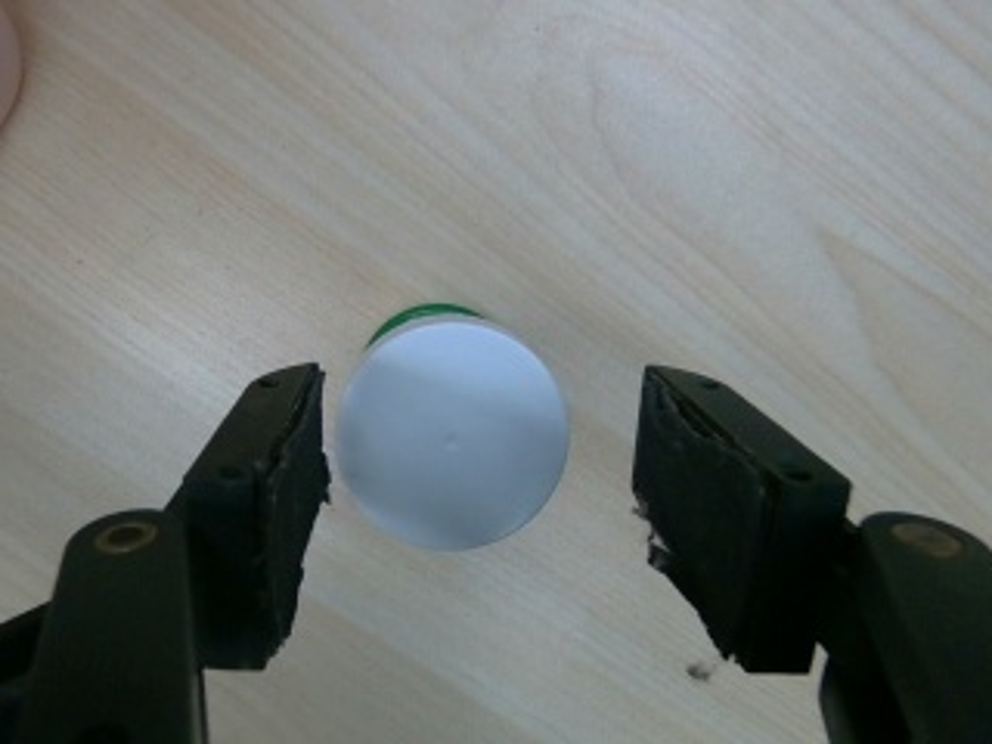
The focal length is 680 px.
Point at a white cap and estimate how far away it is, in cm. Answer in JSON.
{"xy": [454, 429], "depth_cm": 11.3}
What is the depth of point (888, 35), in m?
0.156
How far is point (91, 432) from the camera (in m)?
0.168
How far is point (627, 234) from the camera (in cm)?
16.2
